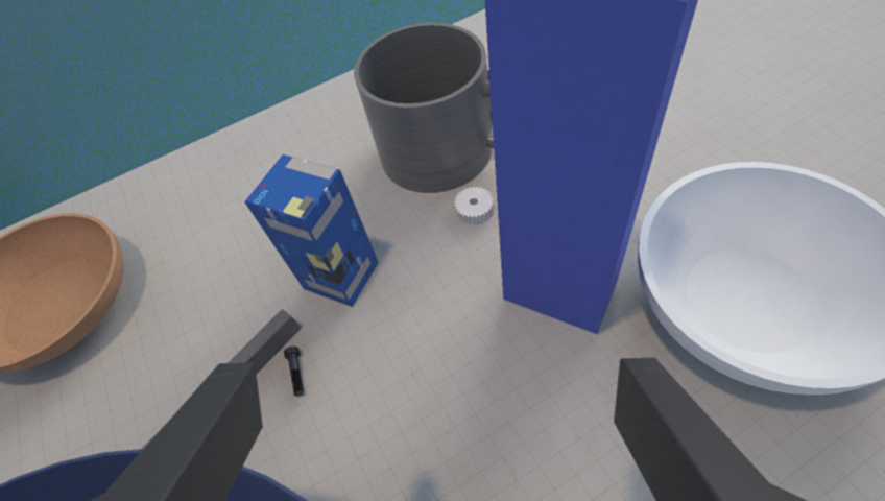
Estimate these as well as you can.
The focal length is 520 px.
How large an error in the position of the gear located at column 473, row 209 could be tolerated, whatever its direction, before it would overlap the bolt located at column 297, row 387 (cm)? 13.2cm
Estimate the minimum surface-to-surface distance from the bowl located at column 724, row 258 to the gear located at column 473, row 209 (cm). 9.7cm
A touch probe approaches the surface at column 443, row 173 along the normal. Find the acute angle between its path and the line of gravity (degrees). 90 degrees
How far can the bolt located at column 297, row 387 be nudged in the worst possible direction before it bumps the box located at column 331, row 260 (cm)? 3.7cm
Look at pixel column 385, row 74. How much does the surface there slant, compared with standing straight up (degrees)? 0 degrees
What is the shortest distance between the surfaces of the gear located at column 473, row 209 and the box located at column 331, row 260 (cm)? 6.1cm
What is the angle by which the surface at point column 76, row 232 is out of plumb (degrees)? 33 degrees
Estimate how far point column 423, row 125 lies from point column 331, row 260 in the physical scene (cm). 10.1cm
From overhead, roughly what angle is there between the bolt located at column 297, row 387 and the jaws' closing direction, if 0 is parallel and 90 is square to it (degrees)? 72 degrees
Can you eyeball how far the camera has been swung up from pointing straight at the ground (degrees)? 35 degrees
